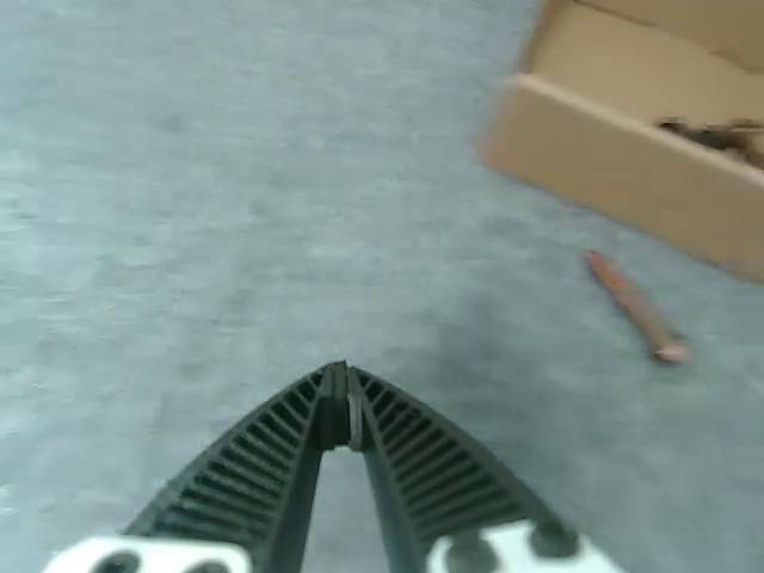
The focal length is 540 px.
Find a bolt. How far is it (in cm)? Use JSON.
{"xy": [633, 308], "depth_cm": 30.0}
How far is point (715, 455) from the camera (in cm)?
27.5
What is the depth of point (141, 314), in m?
0.27
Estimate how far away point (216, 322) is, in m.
0.27
